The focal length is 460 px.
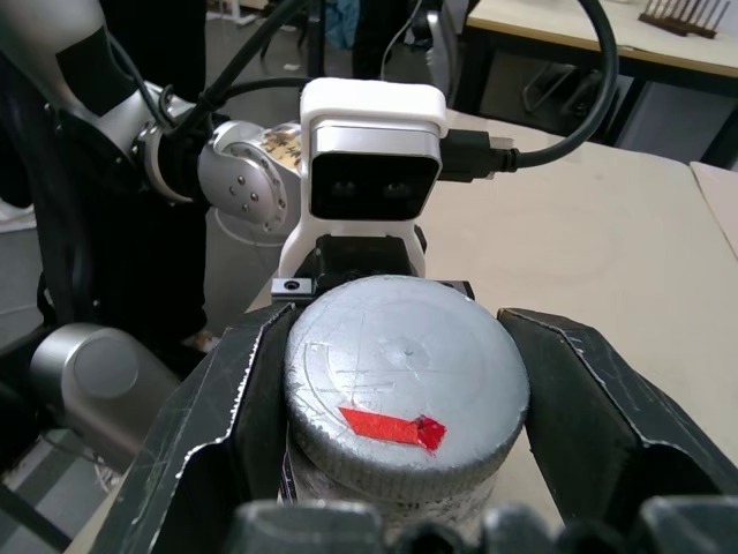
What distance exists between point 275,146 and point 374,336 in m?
0.197

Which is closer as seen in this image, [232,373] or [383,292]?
[232,373]

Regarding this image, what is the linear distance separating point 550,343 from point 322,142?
86mm

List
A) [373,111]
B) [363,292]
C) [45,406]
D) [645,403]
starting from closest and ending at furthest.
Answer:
[645,403] → [363,292] → [373,111] → [45,406]

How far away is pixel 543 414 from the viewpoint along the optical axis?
83 mm

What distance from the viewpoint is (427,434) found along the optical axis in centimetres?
7.4

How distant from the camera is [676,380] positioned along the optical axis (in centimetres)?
29.8

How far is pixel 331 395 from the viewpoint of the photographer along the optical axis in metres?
0.078

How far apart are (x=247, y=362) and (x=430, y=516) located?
0.039 meters

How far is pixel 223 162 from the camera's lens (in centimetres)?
26.7

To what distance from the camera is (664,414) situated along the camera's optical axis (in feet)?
0.204

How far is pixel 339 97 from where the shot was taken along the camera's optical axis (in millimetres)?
134

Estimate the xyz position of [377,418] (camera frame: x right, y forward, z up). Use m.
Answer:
(0.003, 0.075, -0.023)

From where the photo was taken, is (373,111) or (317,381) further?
(373,111)

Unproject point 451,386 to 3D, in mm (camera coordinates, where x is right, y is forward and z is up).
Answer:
(16, 81, -19)

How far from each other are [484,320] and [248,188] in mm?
202

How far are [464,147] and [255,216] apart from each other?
0.159m

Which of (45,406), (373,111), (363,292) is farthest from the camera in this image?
(45,406)

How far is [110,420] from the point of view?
0.356m

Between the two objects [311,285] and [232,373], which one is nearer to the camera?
[232,373]

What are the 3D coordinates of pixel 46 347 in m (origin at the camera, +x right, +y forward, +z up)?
(-0.237, 0.345, -0.053)

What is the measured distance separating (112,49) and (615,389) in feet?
1.101

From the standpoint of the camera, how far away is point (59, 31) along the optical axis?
25.2cm
